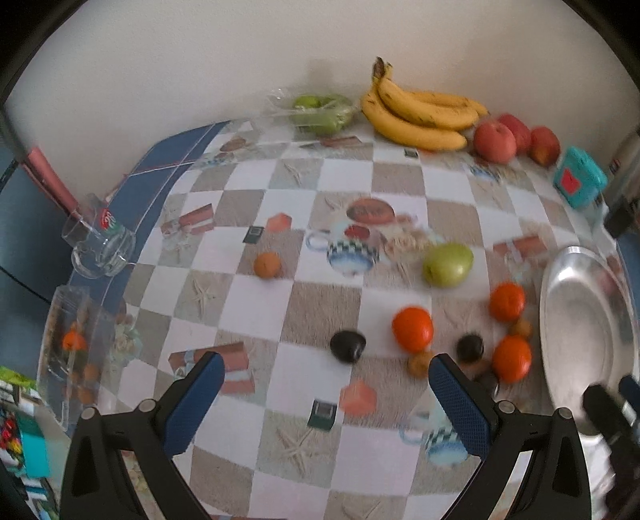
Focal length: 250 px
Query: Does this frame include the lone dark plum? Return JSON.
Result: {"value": true}
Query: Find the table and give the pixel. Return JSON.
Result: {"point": [256, 296]}
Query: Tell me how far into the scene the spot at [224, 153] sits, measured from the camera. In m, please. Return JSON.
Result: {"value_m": 0.368}
